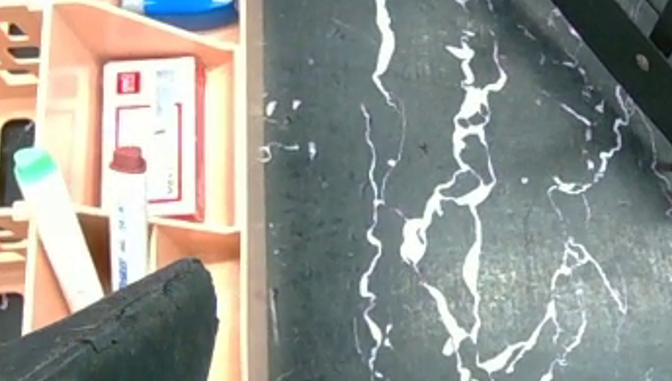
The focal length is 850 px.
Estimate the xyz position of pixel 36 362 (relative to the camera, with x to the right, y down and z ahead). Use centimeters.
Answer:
(-3.3, 2.0, 10.3)

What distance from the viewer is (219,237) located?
34.5 cm

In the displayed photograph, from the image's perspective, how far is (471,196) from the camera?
0.382 meters

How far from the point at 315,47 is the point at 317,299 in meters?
0.121

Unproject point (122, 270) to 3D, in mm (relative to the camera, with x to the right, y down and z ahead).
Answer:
(-74, 28, 316)

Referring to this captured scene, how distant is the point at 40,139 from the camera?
31.2 cm

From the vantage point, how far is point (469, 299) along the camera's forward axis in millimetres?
369

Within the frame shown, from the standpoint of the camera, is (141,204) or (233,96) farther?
(233,96)

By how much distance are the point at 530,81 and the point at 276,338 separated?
166 millimetres

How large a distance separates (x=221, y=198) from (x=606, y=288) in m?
0.171

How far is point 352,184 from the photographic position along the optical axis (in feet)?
1.279

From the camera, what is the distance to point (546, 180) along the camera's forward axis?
38.0cm

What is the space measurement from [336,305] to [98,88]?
135mm

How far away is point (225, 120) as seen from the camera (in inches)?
14.75

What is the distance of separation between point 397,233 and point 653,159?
0.124 meters

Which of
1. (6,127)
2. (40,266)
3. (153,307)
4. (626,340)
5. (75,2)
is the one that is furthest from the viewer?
(6,127)

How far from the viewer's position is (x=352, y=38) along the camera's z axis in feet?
1.347

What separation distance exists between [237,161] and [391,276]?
0.276 ft

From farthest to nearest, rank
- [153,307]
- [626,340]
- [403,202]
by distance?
[403,202], [626,340], [153,307]

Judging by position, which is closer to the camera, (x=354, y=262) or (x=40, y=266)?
(x=40, y=266)

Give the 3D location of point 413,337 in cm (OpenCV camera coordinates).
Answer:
(3.4, 6.4, 36.7)

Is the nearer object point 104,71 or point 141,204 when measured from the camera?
point 141,204

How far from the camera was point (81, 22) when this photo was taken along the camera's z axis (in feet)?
1.120
